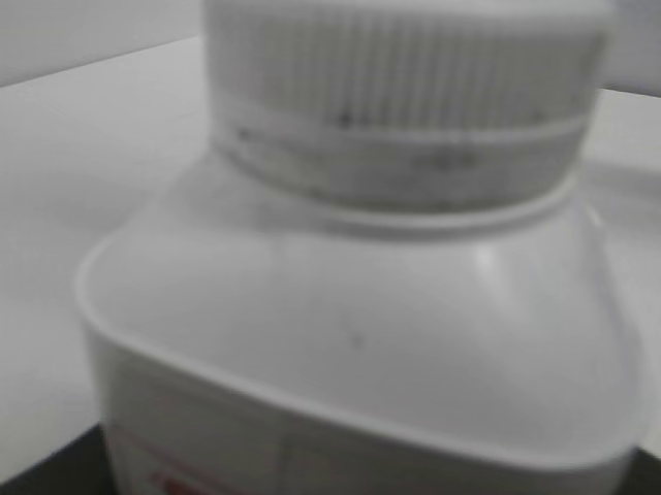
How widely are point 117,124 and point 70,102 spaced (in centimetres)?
5.7

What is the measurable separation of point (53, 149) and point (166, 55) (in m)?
0.27

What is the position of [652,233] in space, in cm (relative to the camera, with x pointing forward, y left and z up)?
(26.9, -16.9, -0.2)

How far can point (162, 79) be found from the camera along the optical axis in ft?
1.47

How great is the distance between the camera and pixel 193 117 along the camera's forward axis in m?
0.37

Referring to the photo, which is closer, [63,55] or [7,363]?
[7,363]

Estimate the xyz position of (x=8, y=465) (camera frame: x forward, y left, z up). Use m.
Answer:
(0.128, 0.081, -0.059)

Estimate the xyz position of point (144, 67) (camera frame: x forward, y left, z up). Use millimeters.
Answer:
(477, 174, 152)

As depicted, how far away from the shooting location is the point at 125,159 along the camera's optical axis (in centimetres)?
29.5

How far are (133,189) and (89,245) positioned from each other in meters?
0.06

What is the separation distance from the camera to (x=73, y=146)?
30.3 centimetres

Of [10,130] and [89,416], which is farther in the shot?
[10,130]

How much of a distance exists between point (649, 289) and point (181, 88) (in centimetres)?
36.7

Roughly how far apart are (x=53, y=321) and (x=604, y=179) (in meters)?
0.32

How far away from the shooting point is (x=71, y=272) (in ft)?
0.65

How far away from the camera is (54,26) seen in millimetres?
433

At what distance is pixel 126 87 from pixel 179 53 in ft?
0.46

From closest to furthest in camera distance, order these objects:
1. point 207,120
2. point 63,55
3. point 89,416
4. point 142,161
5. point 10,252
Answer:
point 89,416, point 10,252, point 142,161, point 207,120, point 63,55

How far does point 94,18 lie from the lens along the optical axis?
473 mm

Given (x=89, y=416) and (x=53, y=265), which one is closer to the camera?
(x=89, y=416)

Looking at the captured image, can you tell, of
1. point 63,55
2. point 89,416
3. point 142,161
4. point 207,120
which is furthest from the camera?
point 63,55

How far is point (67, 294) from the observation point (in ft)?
0.61

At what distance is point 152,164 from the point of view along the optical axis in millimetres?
293
